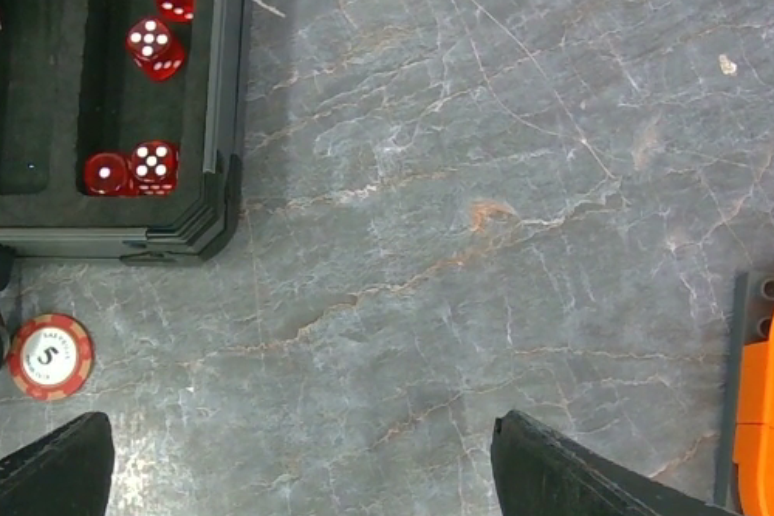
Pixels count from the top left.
Operator: Teleop here, how wide is the red chip @ 53,354 so I can set the jaws in cm? Round it.
Robot: 4
